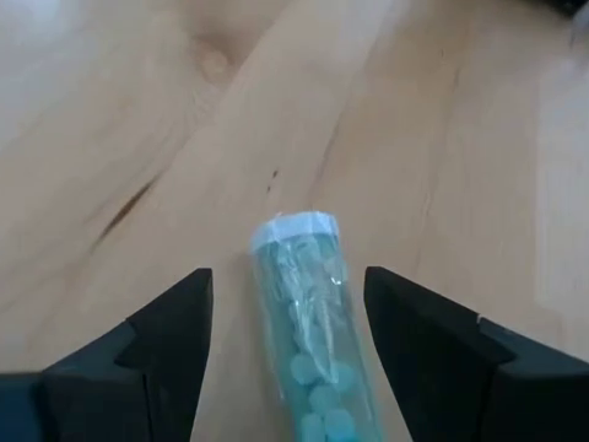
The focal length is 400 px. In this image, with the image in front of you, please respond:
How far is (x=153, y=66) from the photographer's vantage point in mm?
160

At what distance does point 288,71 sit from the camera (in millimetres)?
181

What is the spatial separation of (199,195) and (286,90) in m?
0.068

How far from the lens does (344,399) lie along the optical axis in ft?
0.353

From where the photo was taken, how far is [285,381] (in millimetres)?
111

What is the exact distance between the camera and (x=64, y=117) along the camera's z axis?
0.446ft

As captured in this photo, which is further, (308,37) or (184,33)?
(308,37)

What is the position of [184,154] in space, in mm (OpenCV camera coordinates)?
(-41, -25, 144)

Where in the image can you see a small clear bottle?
(306, 332)

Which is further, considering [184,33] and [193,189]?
[184,33]

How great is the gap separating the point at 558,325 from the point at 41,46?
0.742 feet

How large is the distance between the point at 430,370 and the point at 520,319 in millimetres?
90

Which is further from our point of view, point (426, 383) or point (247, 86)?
point (247, 86)

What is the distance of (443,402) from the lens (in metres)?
0.078

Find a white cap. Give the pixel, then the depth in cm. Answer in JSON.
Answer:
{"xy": [295, 230], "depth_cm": 11.8}

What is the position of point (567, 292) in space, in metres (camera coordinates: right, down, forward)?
(0.107, 0.028, 0.166)

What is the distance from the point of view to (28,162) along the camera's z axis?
0.124m

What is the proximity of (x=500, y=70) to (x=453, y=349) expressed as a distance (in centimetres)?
20.8

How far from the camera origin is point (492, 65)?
23.1 cm
